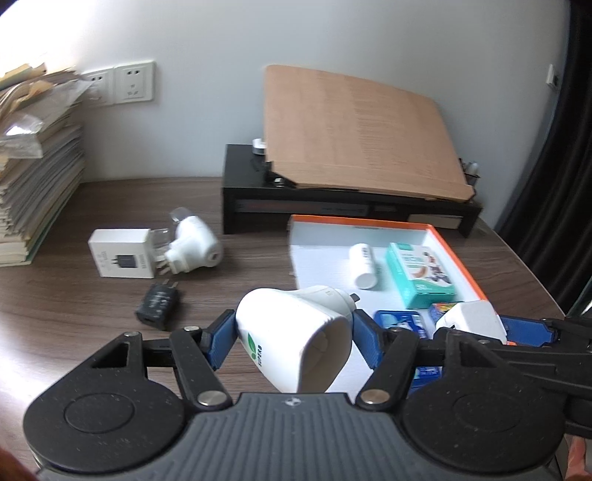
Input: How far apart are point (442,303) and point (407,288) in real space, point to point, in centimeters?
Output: 5.4 centimeters
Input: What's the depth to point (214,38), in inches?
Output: 14.7 inches
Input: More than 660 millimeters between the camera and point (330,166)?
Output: Nope
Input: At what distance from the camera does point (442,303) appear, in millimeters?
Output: 309 millimeters
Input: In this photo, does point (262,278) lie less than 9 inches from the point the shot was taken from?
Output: Nope
